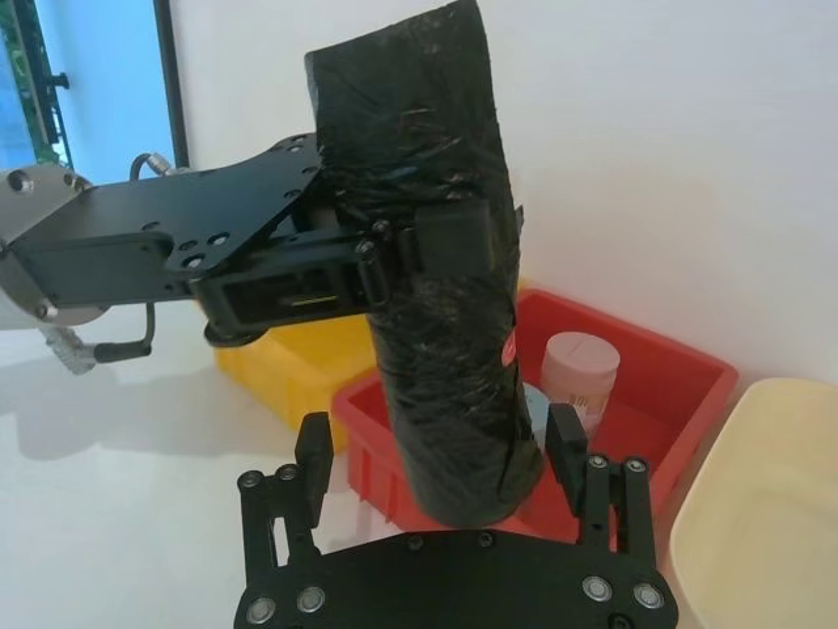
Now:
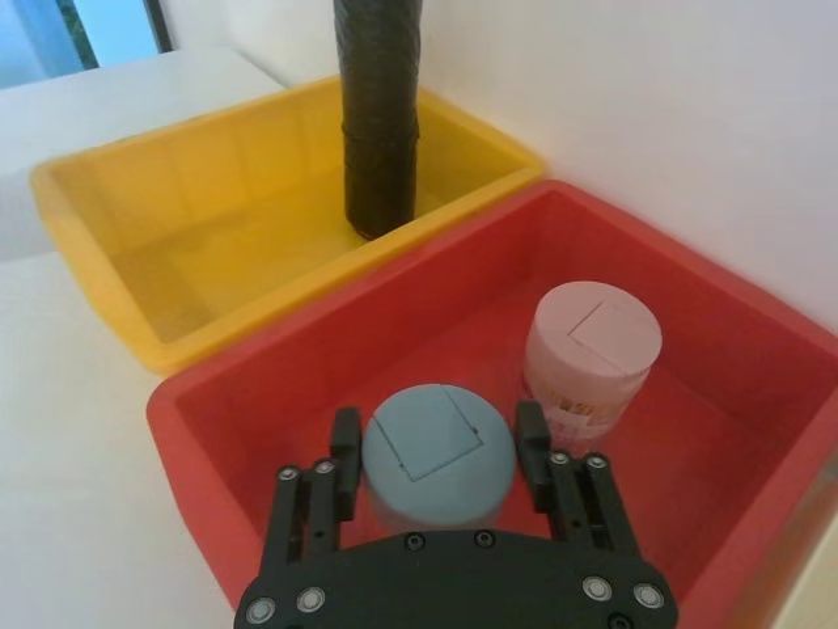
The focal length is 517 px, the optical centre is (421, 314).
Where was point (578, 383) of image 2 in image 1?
[579, 380]
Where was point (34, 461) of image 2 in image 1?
[205, 480]
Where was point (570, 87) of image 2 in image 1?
[537, 233]
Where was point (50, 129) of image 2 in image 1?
hidden
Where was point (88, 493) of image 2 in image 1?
hidden
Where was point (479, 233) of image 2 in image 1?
hidden
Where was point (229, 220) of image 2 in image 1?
[301, 329]
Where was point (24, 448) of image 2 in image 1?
[195, 472]
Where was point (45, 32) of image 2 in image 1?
hidden
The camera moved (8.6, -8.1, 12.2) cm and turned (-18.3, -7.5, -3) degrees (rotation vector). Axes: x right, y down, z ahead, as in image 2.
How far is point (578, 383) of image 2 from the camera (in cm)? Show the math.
Match in image 1: (579, 380)
Lens distortion: small
Corrected for the turn = (579, 380) rotated by (18.3, 7.5, 3) degrees = (659, 223)
Parallax in y = 223 - 383 = -160 px
Pixels from centre = 223 - 314 = -91 px
Depth = (focal length * move down - pixels from centre * move ahead) / parallax = (517 * (-8.1) - (-91) * 12.2) / (-160) = (-4187.7 - (-1110.2)) / (-160) = -3077.5 / (-160) = 19.2 cm
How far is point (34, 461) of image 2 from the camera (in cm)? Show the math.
Match in image 1: (205, 480)
Lens distortion: small
Corrected for the turn = (205, 480) rotated by (18.3, 7.5, 3) degrees = (285, 297)
Parallax in x = 285 - 34 = 251 px
Pixels from centre = 285 - 421 = -136 px
Depth = (focal length * move right - pixels from centre * move ahead) / parallax = (517 * 8.6 - (-136) * 12.2) / 251 = (4446.2 - (-1659.2)) / 251 = 6105.4 / 251 = 24.3 cm
